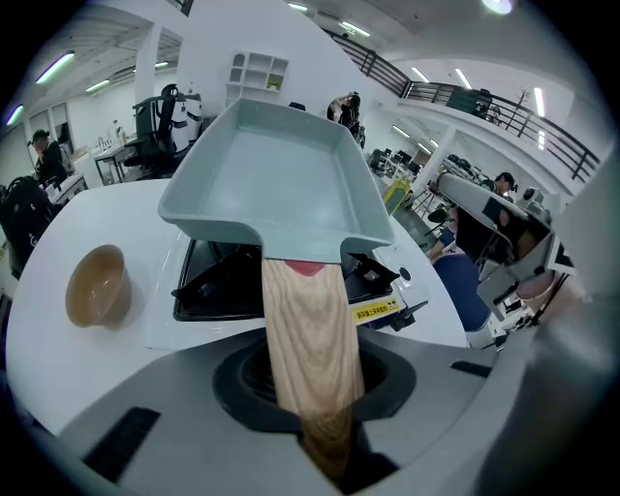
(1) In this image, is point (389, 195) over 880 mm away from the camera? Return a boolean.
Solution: False
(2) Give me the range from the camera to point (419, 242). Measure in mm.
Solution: 2165 mm
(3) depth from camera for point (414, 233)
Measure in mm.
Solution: 2311 mm
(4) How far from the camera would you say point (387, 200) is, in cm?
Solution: 42.1 cm
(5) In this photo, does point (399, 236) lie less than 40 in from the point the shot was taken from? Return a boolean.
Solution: True
